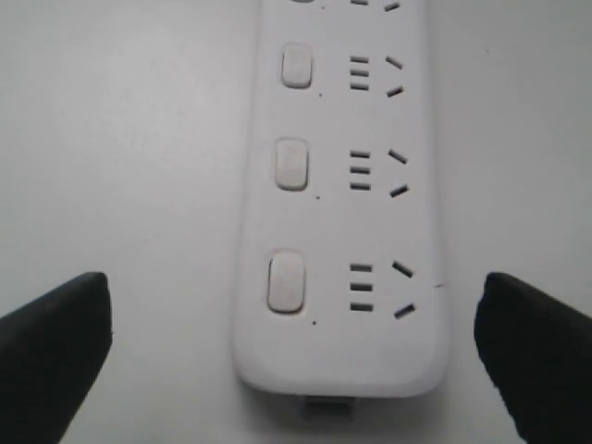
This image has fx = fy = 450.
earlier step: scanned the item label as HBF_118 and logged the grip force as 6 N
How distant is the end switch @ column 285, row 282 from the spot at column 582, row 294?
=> 13.2 cm
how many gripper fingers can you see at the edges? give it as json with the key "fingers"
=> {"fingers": 2}
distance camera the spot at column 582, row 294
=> 19.2 cm
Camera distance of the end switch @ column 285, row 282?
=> 14.6 cm
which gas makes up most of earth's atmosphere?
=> nitrogen
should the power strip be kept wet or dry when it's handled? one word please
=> dry
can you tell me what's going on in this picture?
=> a white power strip with a row of sockets and switches is lying on a plain, pale surface. dark gripper fingers show at the left and right edges, and nothing is plugged into the sockets in view.
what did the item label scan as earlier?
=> it scanned as HBF_118
